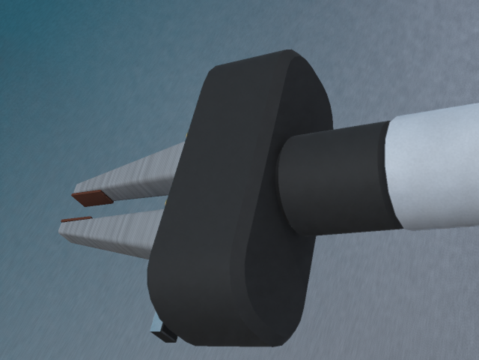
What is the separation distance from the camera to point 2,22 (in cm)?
262.5

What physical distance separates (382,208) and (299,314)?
0.186 feet

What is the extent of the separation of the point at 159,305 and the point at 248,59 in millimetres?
114

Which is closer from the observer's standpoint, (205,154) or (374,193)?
(374,193)

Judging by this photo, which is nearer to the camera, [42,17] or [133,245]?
[133,245]

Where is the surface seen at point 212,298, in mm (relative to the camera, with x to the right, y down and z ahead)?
(-10, 41, 242)

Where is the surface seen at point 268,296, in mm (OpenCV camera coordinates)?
(10, 42, 251)

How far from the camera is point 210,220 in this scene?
0.252 m

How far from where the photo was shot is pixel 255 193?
253 millimetres

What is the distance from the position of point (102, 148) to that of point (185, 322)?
1.926m

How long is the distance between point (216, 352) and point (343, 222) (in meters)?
1.436

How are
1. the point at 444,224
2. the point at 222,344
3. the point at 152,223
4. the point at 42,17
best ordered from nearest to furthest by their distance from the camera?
the point at 444,224
the point at 222,344
the point at 152,223
the point at 42,17

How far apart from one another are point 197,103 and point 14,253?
1.660m

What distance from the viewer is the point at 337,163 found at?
0.250m

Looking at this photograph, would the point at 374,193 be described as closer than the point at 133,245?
Yes

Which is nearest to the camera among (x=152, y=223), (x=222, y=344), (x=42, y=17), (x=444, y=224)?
(x=444, y=224)

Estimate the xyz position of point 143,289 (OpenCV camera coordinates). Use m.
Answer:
(-0.244, 0.278, 1.759)

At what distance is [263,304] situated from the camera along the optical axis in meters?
0.247

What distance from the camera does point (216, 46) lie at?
2.531m

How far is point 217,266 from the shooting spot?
0.788 ft

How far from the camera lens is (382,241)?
1884mm

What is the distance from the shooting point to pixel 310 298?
5.734 ft

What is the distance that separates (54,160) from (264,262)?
1.930 m
